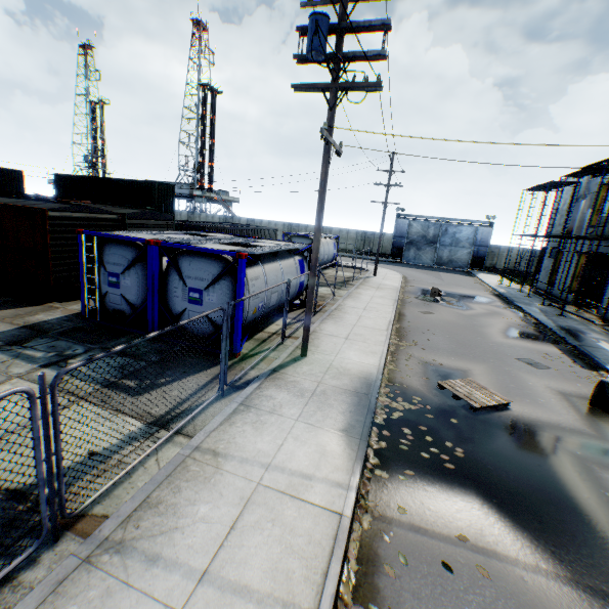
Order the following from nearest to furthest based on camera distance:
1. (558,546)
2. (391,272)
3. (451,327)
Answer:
(558,546) → (451,327) → (391,272)

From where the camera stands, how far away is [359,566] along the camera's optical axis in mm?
4332

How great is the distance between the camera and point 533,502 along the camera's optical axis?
5785 millimetres

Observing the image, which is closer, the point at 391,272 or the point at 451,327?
the point at 451,327

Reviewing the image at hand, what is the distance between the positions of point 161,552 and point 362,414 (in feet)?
15.1

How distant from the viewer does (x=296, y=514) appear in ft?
15.6

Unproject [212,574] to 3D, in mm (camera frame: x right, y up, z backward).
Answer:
(-1068, -3122, -3842)

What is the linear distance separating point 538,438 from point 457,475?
2.91 m

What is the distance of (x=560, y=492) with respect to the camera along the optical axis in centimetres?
607

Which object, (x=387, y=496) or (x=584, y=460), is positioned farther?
(x=584, y=460)

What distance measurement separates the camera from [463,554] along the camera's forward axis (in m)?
4.70

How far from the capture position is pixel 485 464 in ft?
21.6

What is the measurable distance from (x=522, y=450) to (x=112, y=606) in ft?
24.9

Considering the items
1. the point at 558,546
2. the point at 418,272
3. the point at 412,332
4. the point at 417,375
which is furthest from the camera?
the point at 418,272

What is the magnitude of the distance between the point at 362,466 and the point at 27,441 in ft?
19.1

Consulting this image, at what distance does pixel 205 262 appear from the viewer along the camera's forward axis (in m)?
9.31

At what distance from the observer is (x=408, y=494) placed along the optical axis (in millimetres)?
5603

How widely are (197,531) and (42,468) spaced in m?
2.02

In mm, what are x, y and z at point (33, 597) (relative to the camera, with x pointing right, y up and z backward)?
(-2821, -3039, -3413)

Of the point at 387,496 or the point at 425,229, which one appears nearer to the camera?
the point at 387,496

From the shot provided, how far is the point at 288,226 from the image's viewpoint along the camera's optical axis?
48498mm

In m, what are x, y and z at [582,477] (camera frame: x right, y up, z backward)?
(5.38, -3.34, -6.55)

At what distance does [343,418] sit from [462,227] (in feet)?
135
